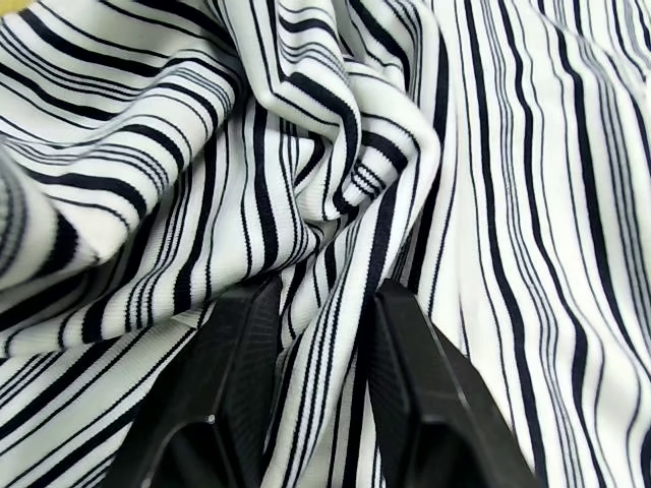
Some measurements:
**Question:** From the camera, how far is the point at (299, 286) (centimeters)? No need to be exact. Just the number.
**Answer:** 9

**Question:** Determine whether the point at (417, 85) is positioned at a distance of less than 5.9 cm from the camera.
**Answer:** no

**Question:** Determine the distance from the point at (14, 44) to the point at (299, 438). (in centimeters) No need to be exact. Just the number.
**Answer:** 14

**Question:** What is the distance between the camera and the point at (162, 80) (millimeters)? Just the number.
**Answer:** 87

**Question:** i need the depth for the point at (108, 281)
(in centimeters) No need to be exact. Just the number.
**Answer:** 8

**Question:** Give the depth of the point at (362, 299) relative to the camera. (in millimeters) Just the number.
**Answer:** 75

